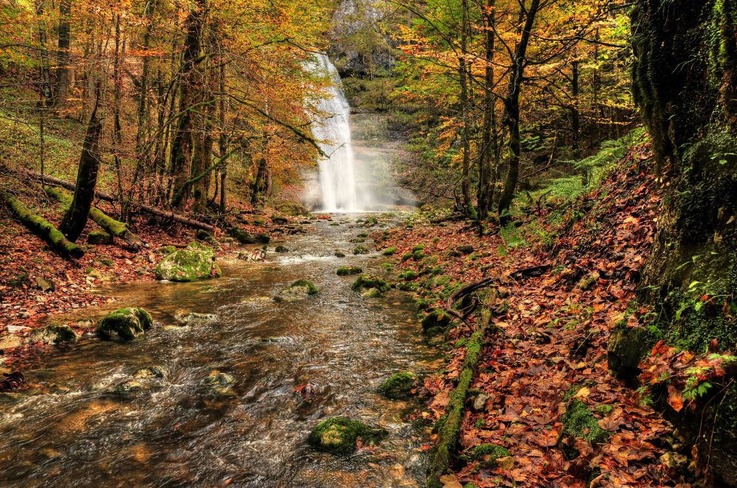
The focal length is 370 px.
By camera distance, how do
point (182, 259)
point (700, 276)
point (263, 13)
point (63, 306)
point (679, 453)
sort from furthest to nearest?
point (263, 13) → point (182, 259) → point (63, 306) → point (700, 276) → point (679, 453)

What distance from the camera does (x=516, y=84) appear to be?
6.99m

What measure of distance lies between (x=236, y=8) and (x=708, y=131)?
44.8 feet

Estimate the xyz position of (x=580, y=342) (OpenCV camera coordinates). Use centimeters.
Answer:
(222, 104, 388)

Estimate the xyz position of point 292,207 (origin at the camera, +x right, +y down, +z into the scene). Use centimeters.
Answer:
(-514, -247, 2483)

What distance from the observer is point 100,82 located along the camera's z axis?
9242 mm

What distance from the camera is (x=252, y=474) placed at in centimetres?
332

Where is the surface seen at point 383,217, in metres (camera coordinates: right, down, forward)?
(1.03, -1.77, 24.81)

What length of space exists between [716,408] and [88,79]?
52.0 feet

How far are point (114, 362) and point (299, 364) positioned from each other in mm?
2587

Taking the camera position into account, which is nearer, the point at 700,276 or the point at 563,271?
the point at 700,276

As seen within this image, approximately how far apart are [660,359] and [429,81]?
1324 cm

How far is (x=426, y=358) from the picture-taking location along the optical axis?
540 cm

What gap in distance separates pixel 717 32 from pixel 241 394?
19.0 feet

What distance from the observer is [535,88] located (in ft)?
40.3

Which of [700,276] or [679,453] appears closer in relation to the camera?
[679,453]

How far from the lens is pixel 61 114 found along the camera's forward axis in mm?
13969

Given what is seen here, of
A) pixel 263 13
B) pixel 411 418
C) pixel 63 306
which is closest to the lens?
pixel 411 418

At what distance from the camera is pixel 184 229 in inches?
553

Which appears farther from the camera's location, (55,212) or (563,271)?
(55,212)

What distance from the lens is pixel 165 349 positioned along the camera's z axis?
5707 millimetres

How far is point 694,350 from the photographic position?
101 inches

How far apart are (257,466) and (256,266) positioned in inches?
336
